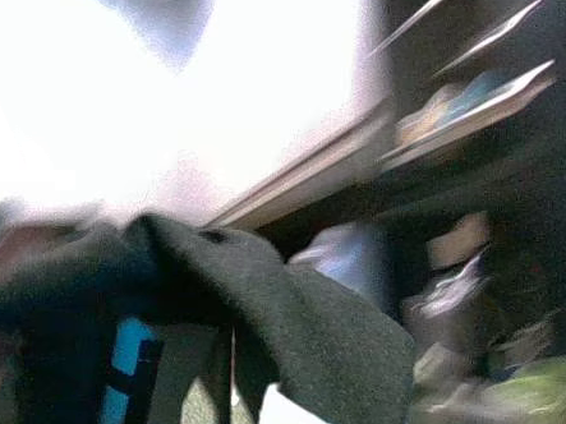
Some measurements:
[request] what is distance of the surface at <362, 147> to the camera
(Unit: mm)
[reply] 933 mm.
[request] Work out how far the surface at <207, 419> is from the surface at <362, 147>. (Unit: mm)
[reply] 897 mm.
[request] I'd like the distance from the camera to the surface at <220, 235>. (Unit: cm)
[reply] 9.9 cm.
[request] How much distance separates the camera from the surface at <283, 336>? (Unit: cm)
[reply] 6.2 cm.
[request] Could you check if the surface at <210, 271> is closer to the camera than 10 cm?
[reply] Yes.
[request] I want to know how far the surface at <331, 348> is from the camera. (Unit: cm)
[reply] 6.2 cm.
